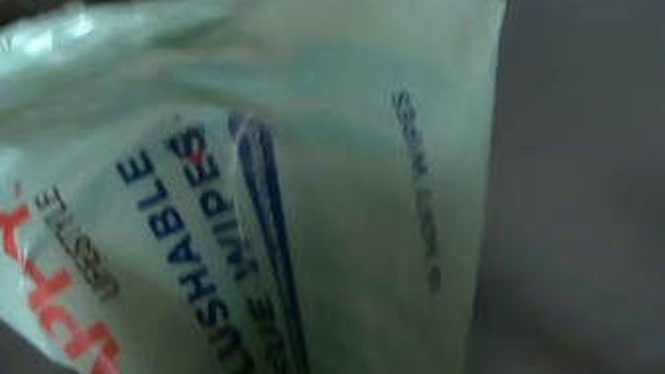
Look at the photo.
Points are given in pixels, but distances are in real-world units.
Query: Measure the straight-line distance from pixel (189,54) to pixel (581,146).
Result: Best guess: 11.5 centimeters.
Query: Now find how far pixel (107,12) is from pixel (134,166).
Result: Close to 3.2 centimeters.
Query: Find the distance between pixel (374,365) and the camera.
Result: Roughly 8.6 centimeters from the viewpoint.
